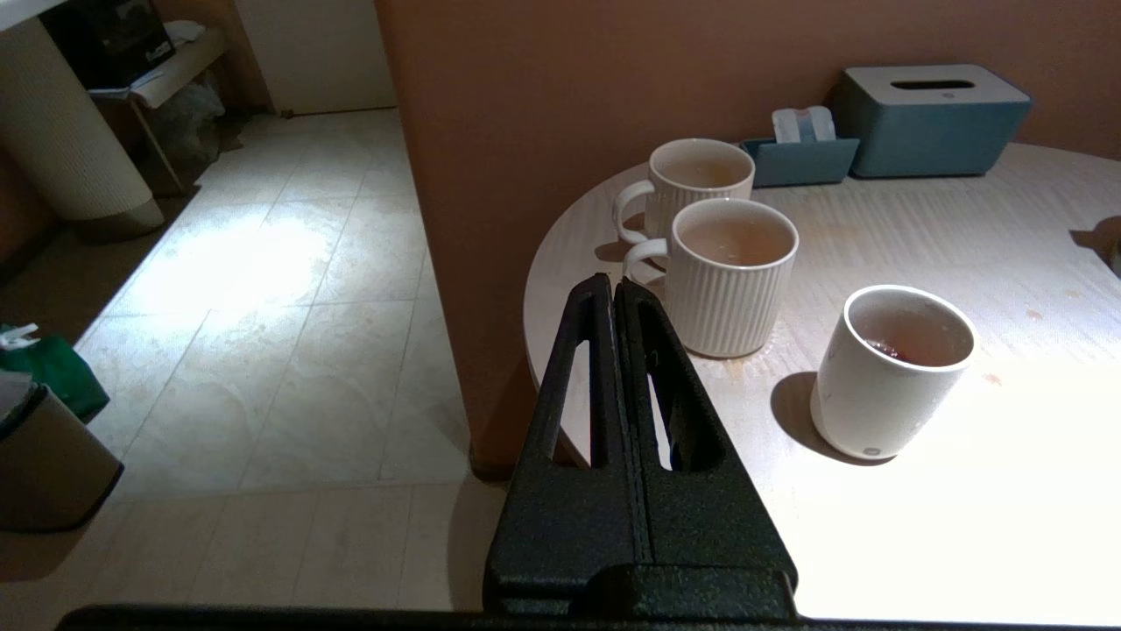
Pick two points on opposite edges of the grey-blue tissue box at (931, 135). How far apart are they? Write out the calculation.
True size ≈ 13.3 cm
Opposite edges: (930, 66), (932, 176)
Apparent size = sqrt((932 - 930)^2 + (176 - 66)^2) = 110 px
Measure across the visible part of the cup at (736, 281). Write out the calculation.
True size ≈ 11.5 cm
Opposite edges: (678, 212), (773, 325)
Apparent size = sqrt((773 - 678)^2 + (325 - 212)^2) = 148 px
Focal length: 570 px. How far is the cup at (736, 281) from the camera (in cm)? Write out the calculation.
Distance from the camera = focal length * true size / apparent size = 570 * 11.5 / 148 = 44.3 cm
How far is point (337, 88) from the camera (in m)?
2.547
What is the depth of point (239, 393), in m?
1.392
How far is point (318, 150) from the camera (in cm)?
231.2
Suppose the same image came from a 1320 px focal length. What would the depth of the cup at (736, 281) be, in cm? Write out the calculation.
Distance from the camera = focal length * true size / apparent size = 1320 * 11.5 / 148 = 102.6 cm
